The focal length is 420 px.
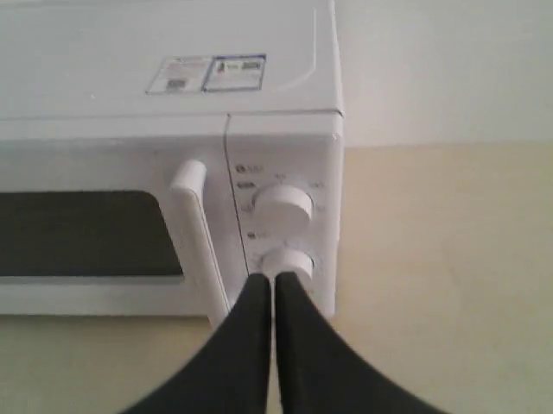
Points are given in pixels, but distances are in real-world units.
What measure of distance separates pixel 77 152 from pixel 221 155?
0.340 feet

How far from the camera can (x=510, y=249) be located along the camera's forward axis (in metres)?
0.507

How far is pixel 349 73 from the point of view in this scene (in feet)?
1.917

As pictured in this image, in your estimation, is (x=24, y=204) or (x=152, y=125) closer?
(x=152, y=125)

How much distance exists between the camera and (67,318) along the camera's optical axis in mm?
493

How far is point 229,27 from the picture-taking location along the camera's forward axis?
435 mm

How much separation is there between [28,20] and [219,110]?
349mm

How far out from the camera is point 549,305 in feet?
1.467

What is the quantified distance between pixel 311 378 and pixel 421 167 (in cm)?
61.0

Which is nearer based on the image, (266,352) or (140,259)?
(266,352)

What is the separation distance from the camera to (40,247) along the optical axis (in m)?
0.416

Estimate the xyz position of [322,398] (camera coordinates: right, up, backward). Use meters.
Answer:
(0.007, -0.030, -0.061)

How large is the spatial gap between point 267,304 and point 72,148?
258 mm

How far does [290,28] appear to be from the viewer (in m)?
0.418

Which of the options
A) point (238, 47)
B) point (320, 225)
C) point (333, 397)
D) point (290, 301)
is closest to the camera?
point (333, 397)

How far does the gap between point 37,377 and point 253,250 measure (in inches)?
10.93

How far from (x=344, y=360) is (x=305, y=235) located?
0.273 metres

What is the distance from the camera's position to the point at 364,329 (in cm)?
44.6

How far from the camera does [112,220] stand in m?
0.375

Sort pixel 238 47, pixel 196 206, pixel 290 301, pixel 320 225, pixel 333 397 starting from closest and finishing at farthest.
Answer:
pixel 333 397 → pixel 290 301 → pixel 196 206 → pixel 320 225 → pixel 238 47

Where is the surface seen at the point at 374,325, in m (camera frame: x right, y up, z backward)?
(0.104, -0.143, -0.449)

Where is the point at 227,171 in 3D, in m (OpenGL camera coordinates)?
(-0.034, 0.013, -0.306)
